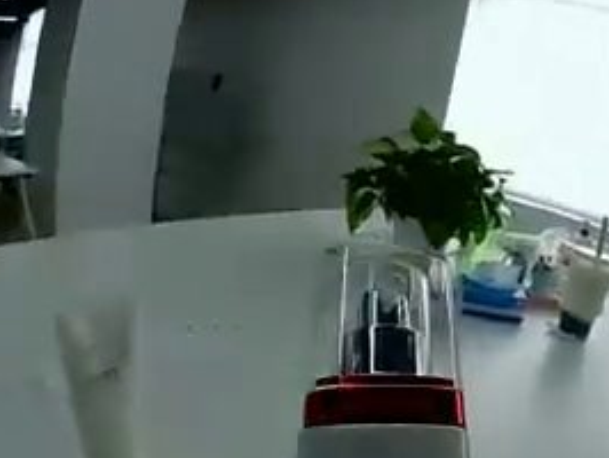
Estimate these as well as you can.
How big is the depth gap between the point at (385,19) and the point at (543,214)? Answer in m. Digits only. -> 0.41
hey which is further back, the point at (298,69) or the point at (594,289) -> point at (298,69)
How far from the camera would you say the point at (571,81) is? Answer in m. Digits only. -> 2.14
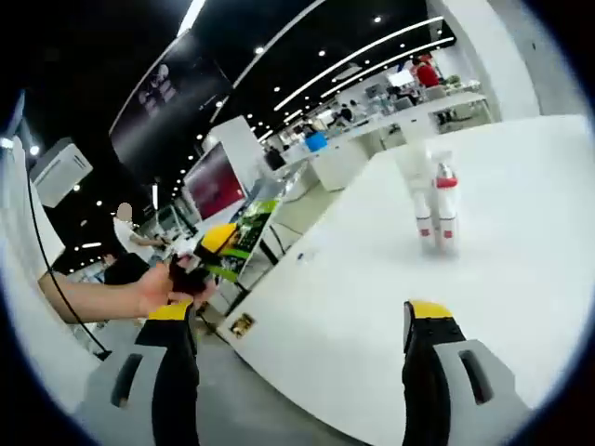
hey which is further back, the point at (326,100) or the point at (330,175) -> point at (326,100)
How far from the camera would you say the point at (398,209) is? Answer in m. Digits only. -> 0.50
